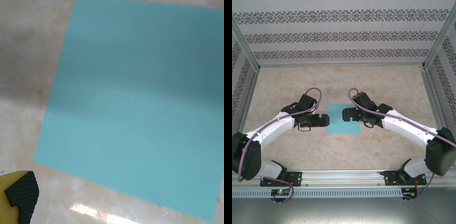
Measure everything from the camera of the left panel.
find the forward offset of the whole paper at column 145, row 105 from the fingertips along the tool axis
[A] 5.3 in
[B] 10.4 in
[A] 5.3 in
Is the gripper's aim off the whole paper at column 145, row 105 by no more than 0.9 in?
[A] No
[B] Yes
[A] No
